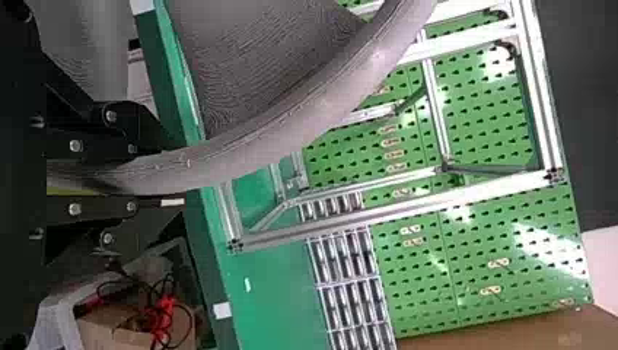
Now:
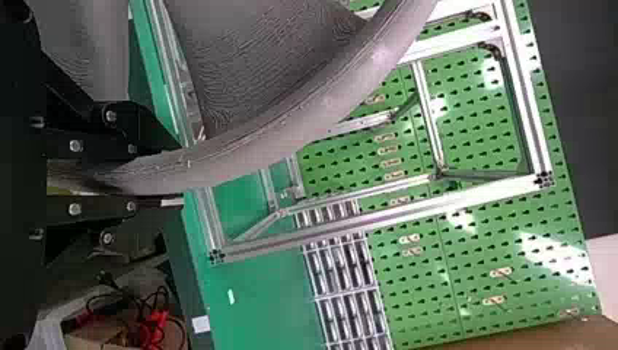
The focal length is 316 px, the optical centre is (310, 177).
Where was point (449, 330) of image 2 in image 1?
[447, 318]
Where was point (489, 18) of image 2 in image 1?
[506, 16]
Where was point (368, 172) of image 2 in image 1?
[371, 164]
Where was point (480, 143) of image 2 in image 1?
[482, 136]
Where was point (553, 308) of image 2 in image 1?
[548, 298]
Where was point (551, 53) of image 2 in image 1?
[555, 50]
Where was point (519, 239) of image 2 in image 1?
[517, 231]
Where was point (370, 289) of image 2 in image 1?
[372, 278]
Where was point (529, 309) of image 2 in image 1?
[525, 299]
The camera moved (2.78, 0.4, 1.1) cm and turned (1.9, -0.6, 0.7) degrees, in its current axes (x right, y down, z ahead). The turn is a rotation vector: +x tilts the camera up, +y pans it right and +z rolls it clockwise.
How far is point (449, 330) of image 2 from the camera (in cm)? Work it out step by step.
Same point in image 1: (447, 318)
Lens distortion: small
Corrected for the turn = (447, 318) rotated by (-1.9, 0.6, -0.7) degrees = (455, 330)
Disparity in x = 455 - 449 = 6 px, too small to triangulate
Depth ≈ 120.9 cm
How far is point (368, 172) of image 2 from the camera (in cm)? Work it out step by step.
Same point in image 1: (371, 164)
Lens distortion: small
Corrected for the turn = (371, 164) rotated by (-1.9, 0.6, -0.7) degrees = (374, 174)
Disparity in x = 374 - 368 = 6 px, too small to triangulate
Depth ≈ 121.9 cm
